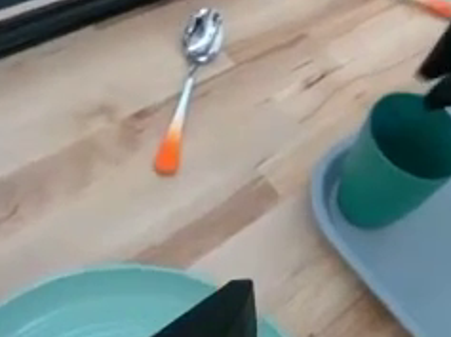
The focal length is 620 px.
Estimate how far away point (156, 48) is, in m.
0.54
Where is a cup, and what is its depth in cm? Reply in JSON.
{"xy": [381, 179], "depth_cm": 43.6}
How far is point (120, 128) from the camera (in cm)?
49.2
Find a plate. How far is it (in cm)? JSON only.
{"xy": [61, 332], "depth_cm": 38.7}
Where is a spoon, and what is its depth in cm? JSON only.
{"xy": [204, 29], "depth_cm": 55.0}
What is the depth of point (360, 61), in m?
0.62
